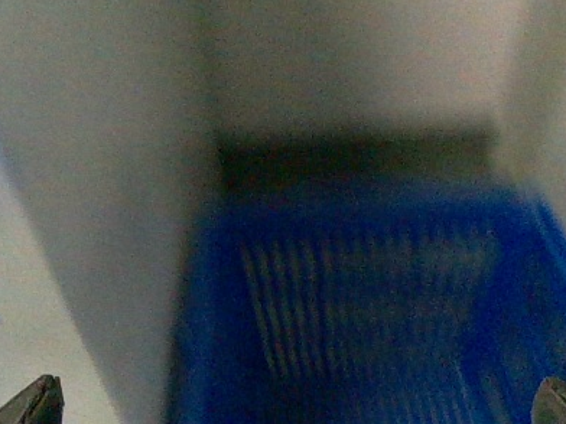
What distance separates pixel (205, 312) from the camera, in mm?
482
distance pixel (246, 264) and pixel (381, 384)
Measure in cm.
24.9
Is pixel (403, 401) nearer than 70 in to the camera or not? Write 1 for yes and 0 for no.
1
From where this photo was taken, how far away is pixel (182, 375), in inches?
17.5
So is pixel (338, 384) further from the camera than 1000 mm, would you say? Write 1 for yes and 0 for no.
0
